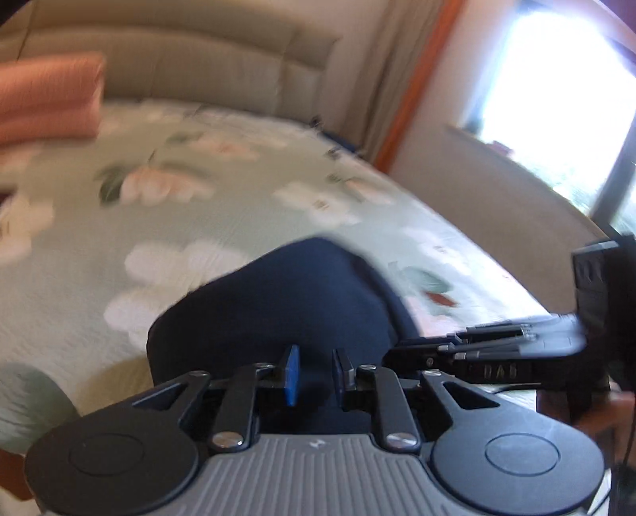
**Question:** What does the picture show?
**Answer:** A black and grey gripper is in front of a dark navy piece of fabric on a bed with a floral cover, near a bright window.

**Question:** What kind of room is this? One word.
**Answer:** Bedroom

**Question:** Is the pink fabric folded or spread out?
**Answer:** The pink fabric is folded.

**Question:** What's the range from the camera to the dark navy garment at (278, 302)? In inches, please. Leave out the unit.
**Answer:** 8

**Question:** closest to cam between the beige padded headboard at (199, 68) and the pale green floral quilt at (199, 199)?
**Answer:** pale green floral quilt

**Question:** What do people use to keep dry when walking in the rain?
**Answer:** An umbrella

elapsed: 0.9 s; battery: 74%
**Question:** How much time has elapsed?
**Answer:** 0.9 s

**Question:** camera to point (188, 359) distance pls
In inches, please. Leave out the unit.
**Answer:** 6

